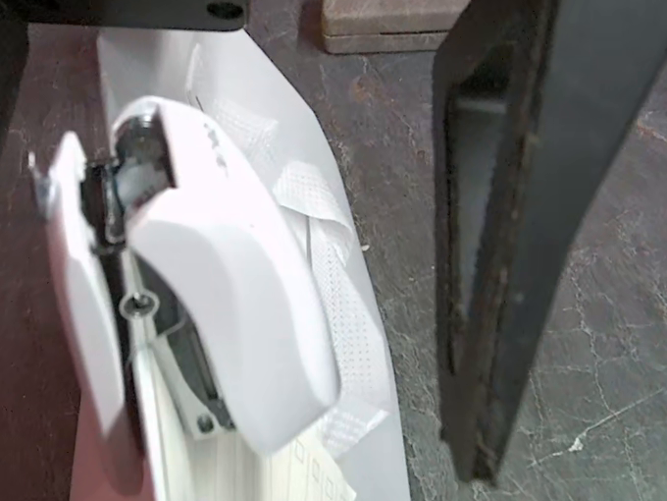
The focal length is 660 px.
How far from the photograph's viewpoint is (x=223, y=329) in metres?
0.089

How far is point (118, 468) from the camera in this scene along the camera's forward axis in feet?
0.323

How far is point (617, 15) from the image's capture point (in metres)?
0.085

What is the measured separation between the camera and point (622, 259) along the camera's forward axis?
41.3 centimetres

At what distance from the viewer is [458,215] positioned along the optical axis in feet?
0.396

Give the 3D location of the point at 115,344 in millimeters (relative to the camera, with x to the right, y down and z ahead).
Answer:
(-30, 12, 87)

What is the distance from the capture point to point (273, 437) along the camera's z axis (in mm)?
99

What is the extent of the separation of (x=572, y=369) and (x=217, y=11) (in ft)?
0.989

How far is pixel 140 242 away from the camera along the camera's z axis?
8.0 centimetres

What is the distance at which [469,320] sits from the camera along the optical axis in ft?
0.335

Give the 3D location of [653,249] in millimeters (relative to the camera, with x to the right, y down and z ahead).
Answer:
(167, -4, 415)

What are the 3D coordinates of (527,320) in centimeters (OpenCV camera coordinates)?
(2.3, 0.8, 9.5)

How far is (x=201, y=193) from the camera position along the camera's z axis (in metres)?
0.083
